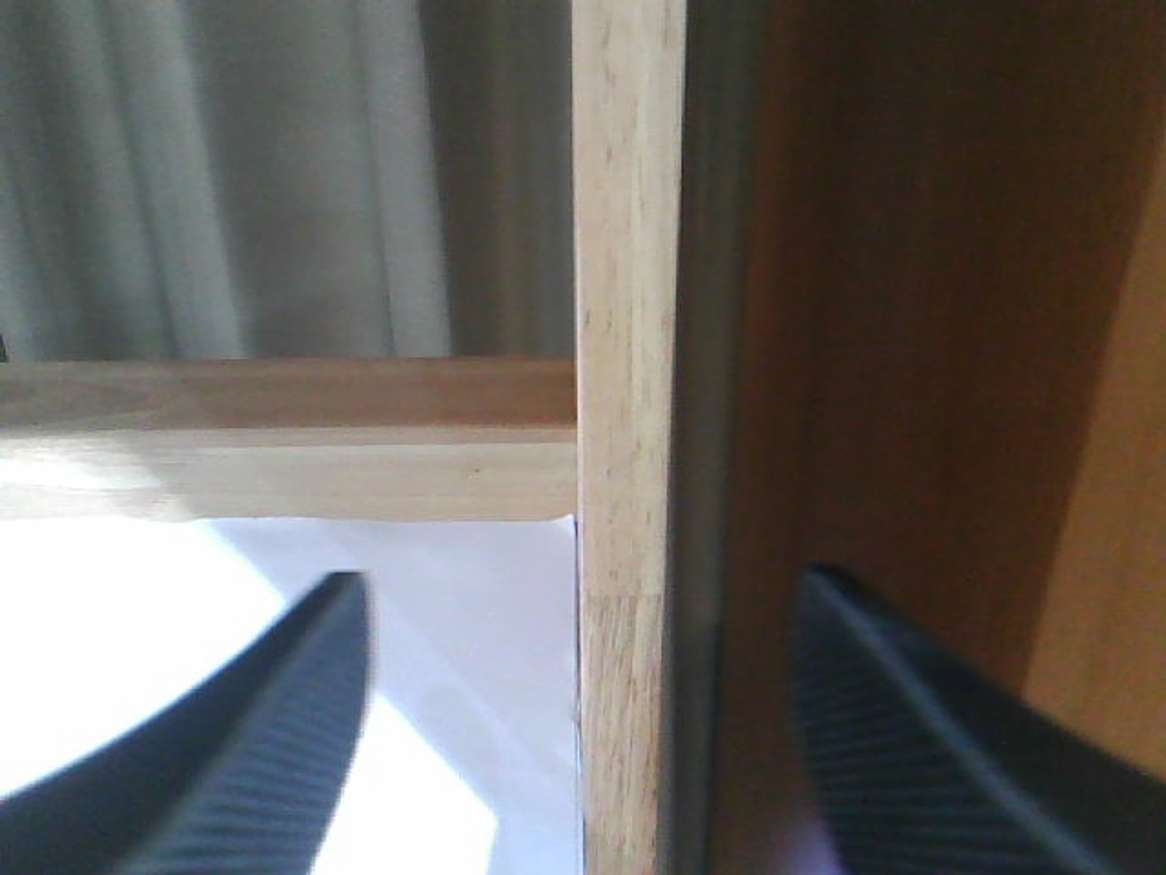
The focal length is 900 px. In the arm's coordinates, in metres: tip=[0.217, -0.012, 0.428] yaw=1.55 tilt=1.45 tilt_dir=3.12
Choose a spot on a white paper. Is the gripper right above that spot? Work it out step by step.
White paper: pixel (122, 611)
Going straight down, the gripper lands: below the picture
Gap right in the picture ≈ -0.158 m
Gap up in the picture ≈ 0.160 m
Picture right, in the arm's axes = (cos(yaw), sin(yaw)) = (cos(1.55), sin(1.55)) = (0.021, 1.000)
Picture up, in the arm's axes = (-sin(yaw), cos(yaw)) = (-1.000, 0.021)
Move = gap right × picture right + gap up × picture up = -0.158 × (0.021, 1.000) + 0.160 × (-1.000, 0.021) = (-0.163, -0.155) m
Goal = tip + move = (0.217, -0.012) + (-0.163, -0.155) = (0.054, -0.167) m
Distance to move = √((-0.163)² + (-0.155)²) = 0.225 m
Lined up (within 0.02 m)? 0.225 ≥ 0.02, so no
